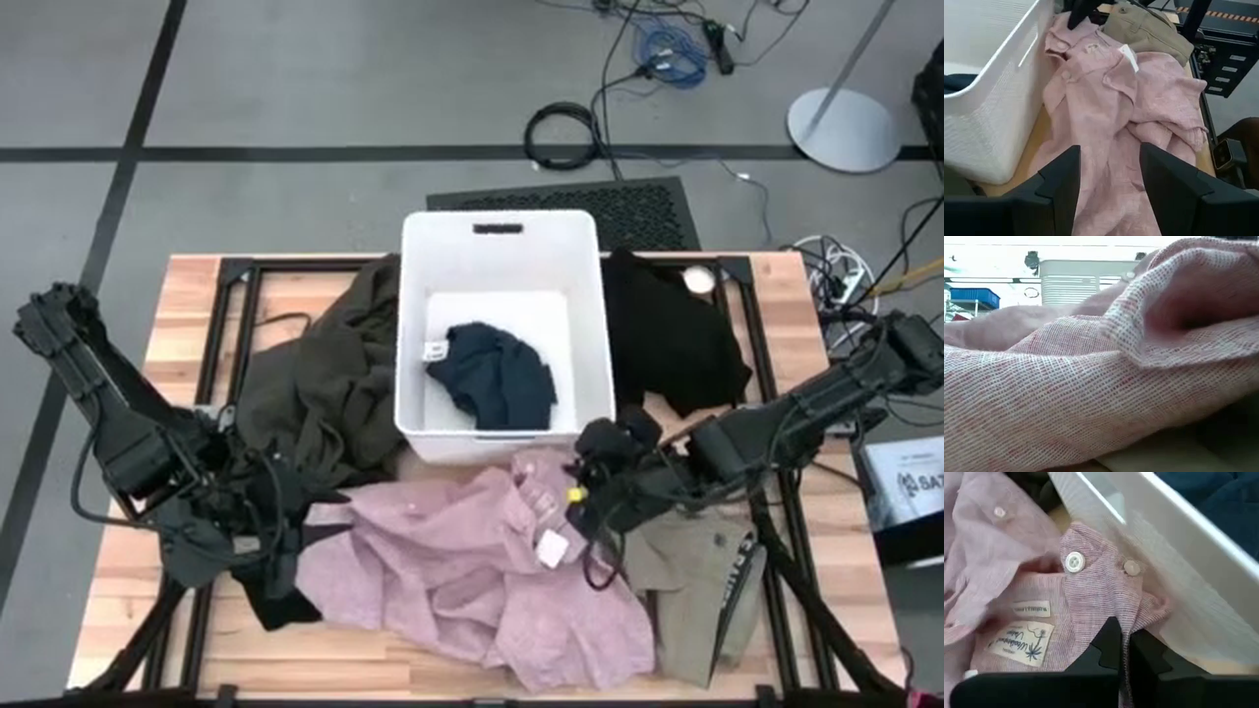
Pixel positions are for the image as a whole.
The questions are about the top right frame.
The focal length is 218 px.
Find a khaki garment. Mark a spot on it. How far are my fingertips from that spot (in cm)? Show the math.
Where the fingertips would meet: pixel (1109, 155), depth ≈ 11.0 cm
Khaki garment: pixel (1148, 25), depth ≈ 52.6 cm
Forward = object depth − fingertip depth = 52.6 − 11.0 = 41.6 cm
Right of the fingertips ≈ 13.3 cm
Down from the fingertips ≈ -24.4 cm
Straight-line distance = √(forward² + right² + down²) = √(41.6² + 13.3² + (-24.4)²) = 50.0 cm
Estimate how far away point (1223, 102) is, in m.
1.593
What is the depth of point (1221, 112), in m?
1.530
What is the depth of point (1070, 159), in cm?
8.6
